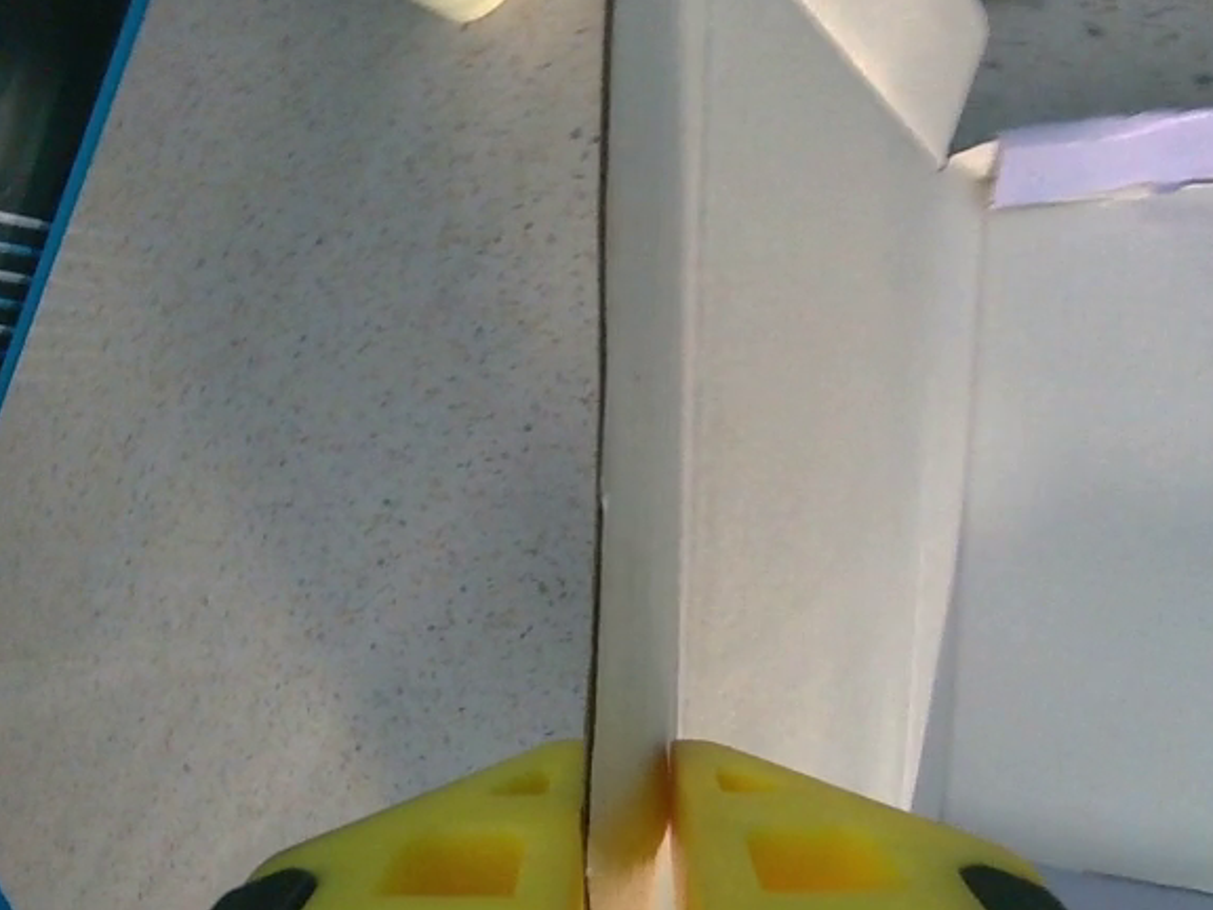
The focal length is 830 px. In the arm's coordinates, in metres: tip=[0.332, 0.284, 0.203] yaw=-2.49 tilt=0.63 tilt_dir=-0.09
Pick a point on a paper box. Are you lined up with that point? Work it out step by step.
Paper box: pixel (1026, 335)
Where the gripper would land if lowered vertically: (917, 562)
Gap right in the image ≈ 0.031 m
Gap up in the image ≈ 0.067 m
Image right, in the arm's axes = (cos(yaw), sin(yaw)) = (cos(-2.49), sin(-2.49)) = (-0.795, -0.606)
Image up, in the arm's axes = (-sin(yaw), cos(yaw)) = (0.606, -0.795)
Move = gap right · image right + gap up · image up = 0.031 · (-0.795, -0.606) + 0.067 · (0.606, -0.795) = (0.016, -0.072) m
New position = tip + move = (0.332, 0.284) + (0.016, -0.072) = (0.348, 0.212) m
Length of the move = √(0.016² + (-0.072)²) = 0.074 m
Lined up (within 0.02 m)? 0.074 ≥ 0.02, so no
